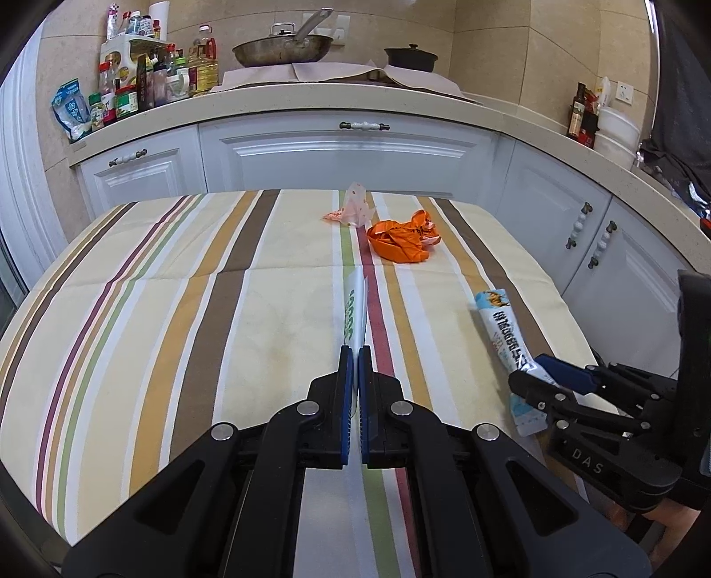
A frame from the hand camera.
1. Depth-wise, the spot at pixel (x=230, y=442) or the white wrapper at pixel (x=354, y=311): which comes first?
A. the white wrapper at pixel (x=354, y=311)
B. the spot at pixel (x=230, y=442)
B
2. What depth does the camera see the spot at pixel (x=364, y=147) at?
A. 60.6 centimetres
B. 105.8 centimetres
A
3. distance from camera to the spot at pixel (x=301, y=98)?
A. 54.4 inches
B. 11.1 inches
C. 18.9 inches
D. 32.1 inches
C
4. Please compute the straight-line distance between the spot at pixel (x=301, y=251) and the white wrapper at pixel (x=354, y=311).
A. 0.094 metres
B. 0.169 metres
B
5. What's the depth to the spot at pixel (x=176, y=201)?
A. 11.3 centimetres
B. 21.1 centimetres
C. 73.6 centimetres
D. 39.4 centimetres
D
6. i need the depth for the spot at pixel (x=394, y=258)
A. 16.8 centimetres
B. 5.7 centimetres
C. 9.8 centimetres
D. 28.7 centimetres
D
